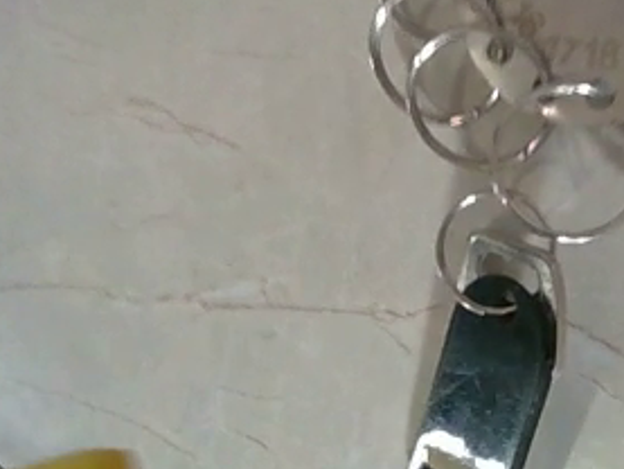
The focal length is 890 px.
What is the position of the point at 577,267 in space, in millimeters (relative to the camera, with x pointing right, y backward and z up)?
(39, -128, -5)

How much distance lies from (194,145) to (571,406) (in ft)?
0.291

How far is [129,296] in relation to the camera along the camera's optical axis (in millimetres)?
191

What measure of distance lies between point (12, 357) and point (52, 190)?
4.0 cm

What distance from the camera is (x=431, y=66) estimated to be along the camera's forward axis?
0.143 m

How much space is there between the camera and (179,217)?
181 mm

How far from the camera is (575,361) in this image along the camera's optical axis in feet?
0.424

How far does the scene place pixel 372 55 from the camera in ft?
0.491

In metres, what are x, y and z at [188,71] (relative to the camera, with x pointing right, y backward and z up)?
(-0.024, -0.178, 0.032)

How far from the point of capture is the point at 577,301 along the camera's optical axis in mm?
128

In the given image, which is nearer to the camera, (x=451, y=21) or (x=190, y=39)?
(x=451, y=21)

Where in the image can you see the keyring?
(487, 406)

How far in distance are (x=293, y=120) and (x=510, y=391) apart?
6.4 centimetres

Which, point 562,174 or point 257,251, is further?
point 257,251

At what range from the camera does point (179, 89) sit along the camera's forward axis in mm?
180

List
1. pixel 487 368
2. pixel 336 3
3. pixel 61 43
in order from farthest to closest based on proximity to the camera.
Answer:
pixel 61 43 > pixel 336 3 > pixel 487 368

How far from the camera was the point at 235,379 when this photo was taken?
0.173 metres
